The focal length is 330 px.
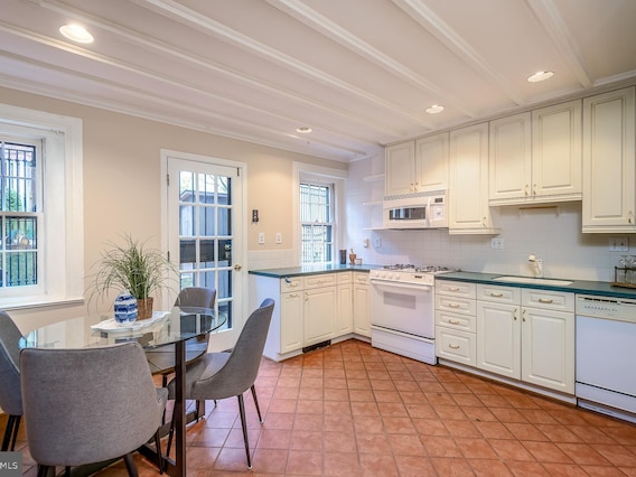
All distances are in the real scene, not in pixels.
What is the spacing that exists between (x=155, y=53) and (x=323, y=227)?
3094mm

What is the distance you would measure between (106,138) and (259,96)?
1.34 m

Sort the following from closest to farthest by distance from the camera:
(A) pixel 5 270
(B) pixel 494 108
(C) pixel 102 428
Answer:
(C) pixel 102 428
(A) pixel 5 270
(B) pixel 494 108

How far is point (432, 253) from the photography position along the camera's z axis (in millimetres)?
3957

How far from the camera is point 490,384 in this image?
297 cm

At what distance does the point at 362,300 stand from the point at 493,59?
8.88ft

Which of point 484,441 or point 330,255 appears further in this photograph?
point 330,255

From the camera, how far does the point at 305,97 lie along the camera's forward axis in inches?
107

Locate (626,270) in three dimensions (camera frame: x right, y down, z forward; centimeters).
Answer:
(239, 25, 269)

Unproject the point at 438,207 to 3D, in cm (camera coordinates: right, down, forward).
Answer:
(126, -32, 355)

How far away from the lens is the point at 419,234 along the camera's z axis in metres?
4.09

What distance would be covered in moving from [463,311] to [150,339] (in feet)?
8.75

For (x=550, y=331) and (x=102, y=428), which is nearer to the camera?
(x=102, y=428)

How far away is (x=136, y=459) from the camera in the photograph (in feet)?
6.27

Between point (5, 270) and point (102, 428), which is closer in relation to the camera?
point (102, 428)

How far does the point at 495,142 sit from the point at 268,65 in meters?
2.26

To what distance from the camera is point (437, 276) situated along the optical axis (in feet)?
10.9

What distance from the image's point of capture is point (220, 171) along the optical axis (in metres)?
3.50

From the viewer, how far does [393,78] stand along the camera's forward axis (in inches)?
97.3

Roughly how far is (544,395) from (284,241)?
2865mm

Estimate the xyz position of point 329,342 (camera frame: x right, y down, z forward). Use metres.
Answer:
(0.13, 1.22, 3.92)

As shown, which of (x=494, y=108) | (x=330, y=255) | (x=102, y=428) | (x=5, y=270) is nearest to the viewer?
(x=102, y=428)

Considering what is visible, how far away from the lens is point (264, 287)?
11.7 ft
